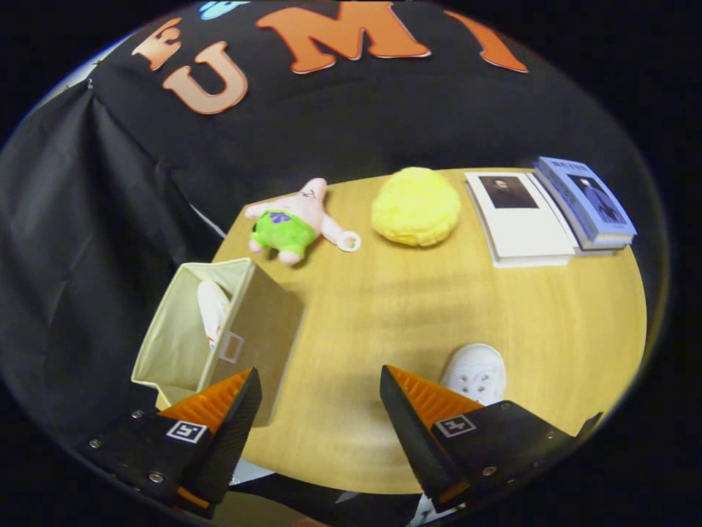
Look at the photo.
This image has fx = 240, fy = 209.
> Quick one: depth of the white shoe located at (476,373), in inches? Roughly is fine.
10 inches.
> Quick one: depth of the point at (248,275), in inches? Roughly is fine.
12 inches.
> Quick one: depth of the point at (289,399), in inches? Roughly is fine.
13 inches.
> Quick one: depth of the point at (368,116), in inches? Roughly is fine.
21 inches.
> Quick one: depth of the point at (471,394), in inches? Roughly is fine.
9 inches.
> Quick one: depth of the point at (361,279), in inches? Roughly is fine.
18 inches.
